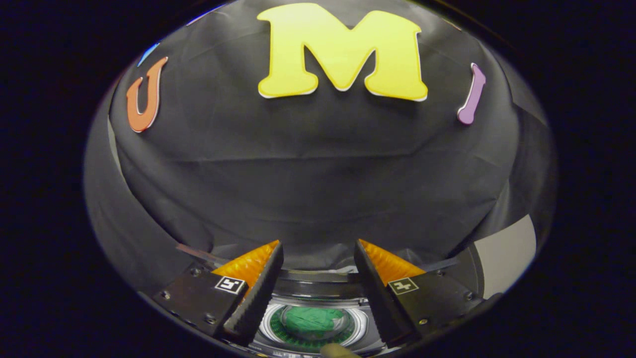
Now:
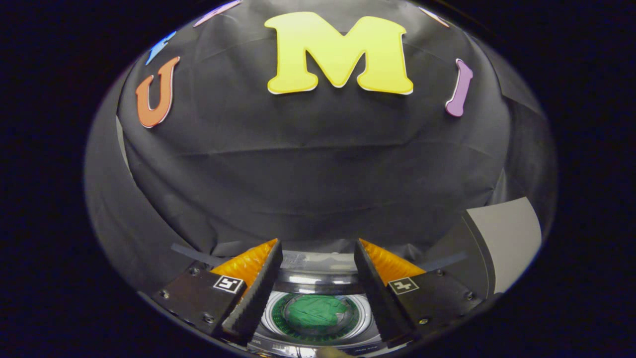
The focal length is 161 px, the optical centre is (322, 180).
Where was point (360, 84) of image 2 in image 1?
[368, 87]
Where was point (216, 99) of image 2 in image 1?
[204, 103]
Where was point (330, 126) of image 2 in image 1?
[331, 134]
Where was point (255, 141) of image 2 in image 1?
[247, 149]
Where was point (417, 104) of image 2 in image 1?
[429, 111]
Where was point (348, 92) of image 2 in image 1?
[353, 96]
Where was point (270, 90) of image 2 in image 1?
[261, 93]
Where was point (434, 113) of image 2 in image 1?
[445, 121]
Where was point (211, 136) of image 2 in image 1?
[201, 144]
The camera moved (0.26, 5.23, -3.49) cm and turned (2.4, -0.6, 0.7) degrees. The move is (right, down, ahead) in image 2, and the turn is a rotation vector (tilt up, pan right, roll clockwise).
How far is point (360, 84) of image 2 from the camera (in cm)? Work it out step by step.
Match in image 1: (368, 87)
Lens distortion: too large to triangulate
Estimated depth ~ 30.3 cm
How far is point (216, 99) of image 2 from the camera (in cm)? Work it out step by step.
Match in image 1: (204, 103)
Lens distortion: too large to triangulate
Estimated depth ~ 30.1 cm
